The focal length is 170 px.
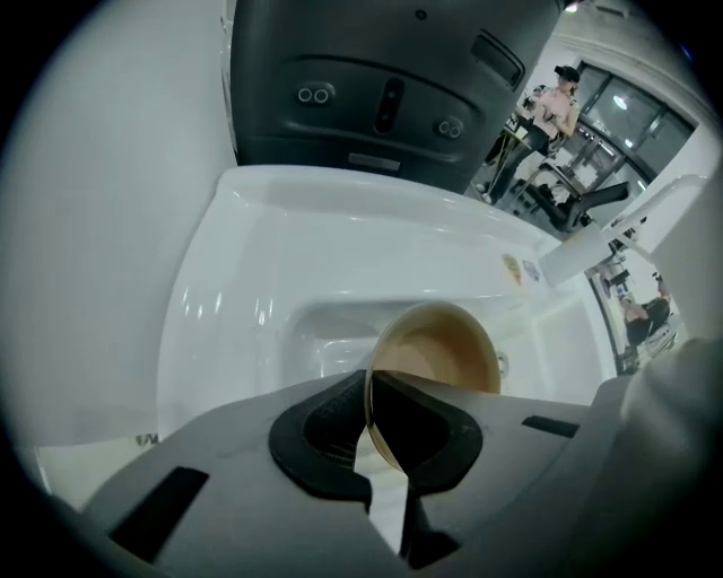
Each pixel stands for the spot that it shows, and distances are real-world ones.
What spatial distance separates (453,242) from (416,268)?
0.189 ft

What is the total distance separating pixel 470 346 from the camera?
13.4cm

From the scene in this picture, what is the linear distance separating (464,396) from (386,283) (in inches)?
3.17

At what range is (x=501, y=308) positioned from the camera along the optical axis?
194mm

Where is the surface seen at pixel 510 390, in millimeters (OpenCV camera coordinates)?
(317, 226, 280)

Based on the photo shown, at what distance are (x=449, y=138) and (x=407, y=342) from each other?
1.179 ft

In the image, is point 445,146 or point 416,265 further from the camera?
point 445,146

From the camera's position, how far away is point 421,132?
23.2cm

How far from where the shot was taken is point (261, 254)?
9.6 centimetres

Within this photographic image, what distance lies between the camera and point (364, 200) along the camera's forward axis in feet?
0.428

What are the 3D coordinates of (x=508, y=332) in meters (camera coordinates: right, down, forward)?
(0.299, 0.094, 0.295)

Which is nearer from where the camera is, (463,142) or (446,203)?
(446,203)

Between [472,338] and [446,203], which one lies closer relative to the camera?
[472,338]

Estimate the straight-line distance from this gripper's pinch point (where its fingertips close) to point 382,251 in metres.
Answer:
0.081

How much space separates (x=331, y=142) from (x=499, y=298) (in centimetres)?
34.1

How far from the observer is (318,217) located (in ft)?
0.380

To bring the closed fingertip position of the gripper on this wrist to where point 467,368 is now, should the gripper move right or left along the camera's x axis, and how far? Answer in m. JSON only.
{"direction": "right", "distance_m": 0.083}

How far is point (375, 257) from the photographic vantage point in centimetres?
12.0

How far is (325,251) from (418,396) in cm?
9.9

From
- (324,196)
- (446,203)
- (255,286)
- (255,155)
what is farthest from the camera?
(255,155)

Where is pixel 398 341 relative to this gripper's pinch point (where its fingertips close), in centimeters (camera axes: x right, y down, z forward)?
(1.8, -1.0, 2.6)

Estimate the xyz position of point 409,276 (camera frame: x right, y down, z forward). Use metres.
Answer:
(0.032, -0.009, 0.125)

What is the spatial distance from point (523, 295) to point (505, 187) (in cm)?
164.6

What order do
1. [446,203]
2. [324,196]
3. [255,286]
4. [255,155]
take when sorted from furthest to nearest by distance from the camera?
[255,155]
[446,203]
[324,196]
[255,286]

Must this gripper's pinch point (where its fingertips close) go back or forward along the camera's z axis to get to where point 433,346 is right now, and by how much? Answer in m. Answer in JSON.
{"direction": "forward", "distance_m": 0.031}

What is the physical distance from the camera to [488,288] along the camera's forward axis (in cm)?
15.4

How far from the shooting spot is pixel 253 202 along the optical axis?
0.105 metres
